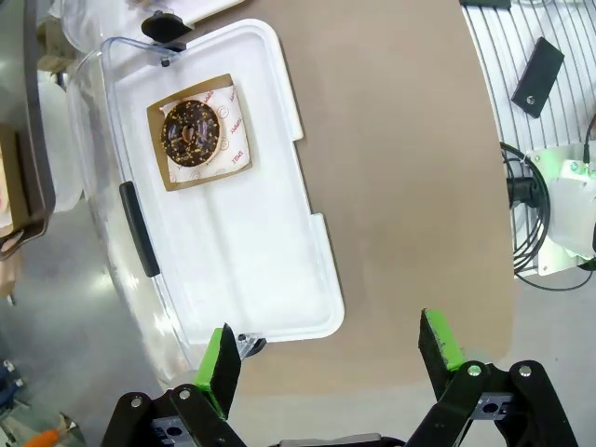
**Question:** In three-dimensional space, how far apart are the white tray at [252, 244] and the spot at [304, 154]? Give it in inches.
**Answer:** approx 5.8 in

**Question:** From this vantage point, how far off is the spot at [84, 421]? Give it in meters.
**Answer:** Roughly 2.426 m.

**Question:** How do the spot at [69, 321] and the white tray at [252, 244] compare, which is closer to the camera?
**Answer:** The white tray at [252, 244] is nearer.

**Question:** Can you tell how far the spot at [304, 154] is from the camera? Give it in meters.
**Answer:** The spot at [304, 154] sits about 0.442 m away.

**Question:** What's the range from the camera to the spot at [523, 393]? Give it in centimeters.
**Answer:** About 7.8 cm from the camera.

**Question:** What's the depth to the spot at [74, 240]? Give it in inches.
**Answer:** It's roughly 70.7 in from the lens.

